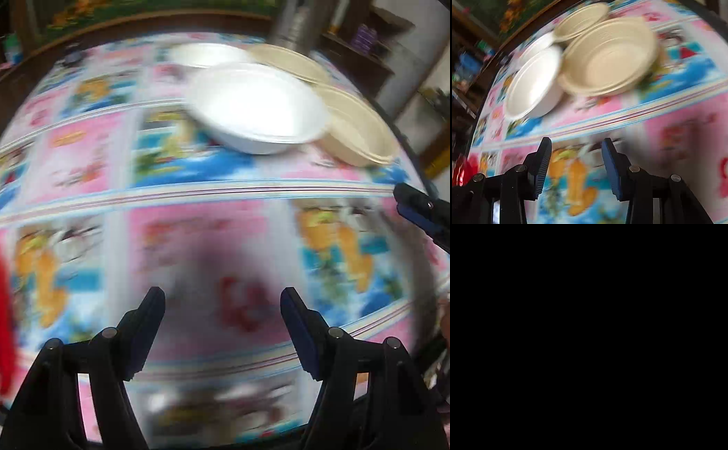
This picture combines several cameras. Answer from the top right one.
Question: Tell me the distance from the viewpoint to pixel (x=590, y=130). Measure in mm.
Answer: 182mm

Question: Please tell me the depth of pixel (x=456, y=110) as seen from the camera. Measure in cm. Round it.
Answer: 253cm

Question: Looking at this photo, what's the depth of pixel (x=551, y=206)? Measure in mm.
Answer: 151mm

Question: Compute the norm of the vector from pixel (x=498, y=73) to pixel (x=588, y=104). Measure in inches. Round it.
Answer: 24in

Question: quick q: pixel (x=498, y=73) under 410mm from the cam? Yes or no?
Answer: no

